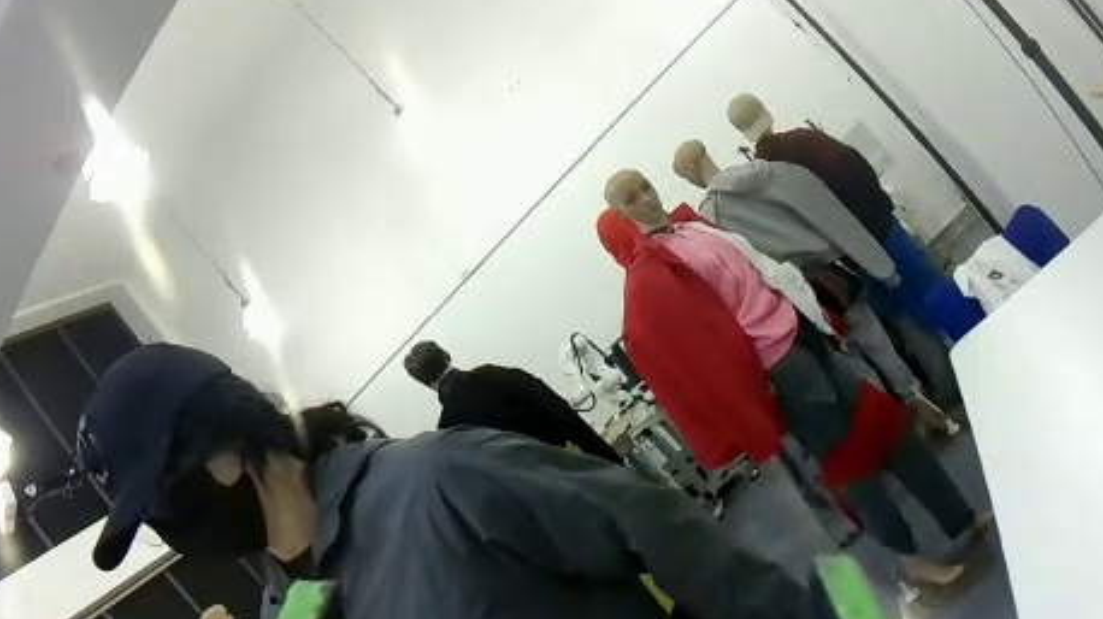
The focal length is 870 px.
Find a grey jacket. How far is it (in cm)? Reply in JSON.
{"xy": [776, 205], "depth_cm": 336.7}
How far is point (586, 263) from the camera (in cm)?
582.5
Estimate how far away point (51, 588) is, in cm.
573.0
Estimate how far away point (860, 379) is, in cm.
257.6
